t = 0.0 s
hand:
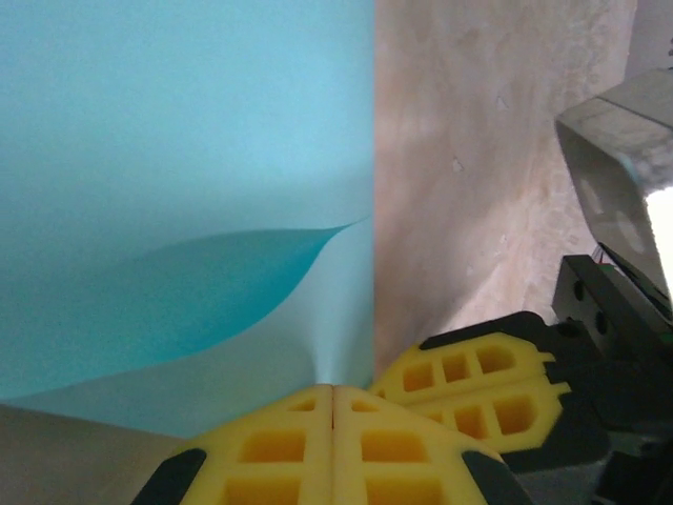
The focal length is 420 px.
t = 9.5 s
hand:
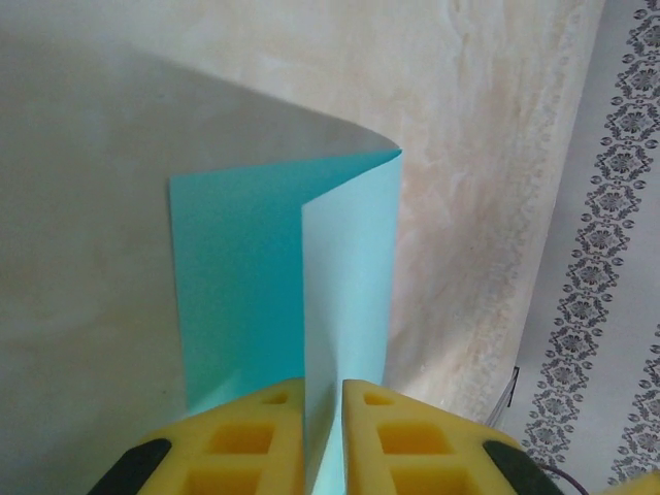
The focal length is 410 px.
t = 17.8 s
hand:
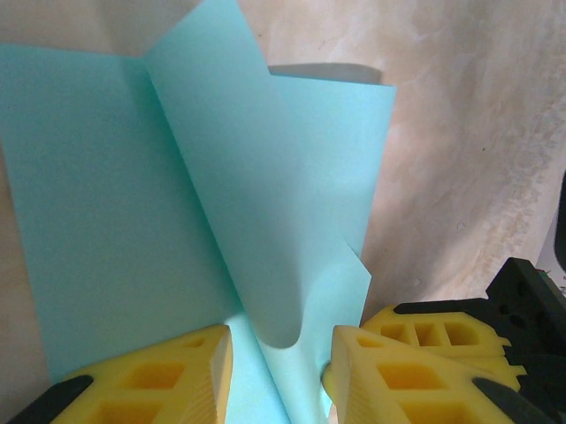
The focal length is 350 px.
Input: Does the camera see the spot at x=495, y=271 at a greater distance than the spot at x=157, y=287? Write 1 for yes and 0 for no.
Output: 1
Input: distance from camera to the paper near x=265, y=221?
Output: 74 mm
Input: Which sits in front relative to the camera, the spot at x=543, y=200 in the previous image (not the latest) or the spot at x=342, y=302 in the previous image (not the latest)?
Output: the spot at x=342, y=302 in the previous image (not the latest)
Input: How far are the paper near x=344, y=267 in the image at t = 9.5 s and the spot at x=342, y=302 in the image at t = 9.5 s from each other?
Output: 11 mm
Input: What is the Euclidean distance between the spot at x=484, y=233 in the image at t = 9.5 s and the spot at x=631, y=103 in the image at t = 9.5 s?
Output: 507 mm
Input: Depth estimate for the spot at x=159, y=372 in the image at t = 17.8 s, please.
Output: 73 mm
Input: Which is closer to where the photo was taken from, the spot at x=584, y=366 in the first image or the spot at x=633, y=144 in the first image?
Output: the spot at x=633, y=144 in the first image
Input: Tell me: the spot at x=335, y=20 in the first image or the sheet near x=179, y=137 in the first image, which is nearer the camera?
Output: the sheet near x=179, y=137 in the first image
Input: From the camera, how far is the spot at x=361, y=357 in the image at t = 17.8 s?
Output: 72 mm
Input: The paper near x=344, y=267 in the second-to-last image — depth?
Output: 121 mm
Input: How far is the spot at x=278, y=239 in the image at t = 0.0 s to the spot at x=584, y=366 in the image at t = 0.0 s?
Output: 86 mm
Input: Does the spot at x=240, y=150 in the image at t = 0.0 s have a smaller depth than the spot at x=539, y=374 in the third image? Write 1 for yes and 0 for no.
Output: 1
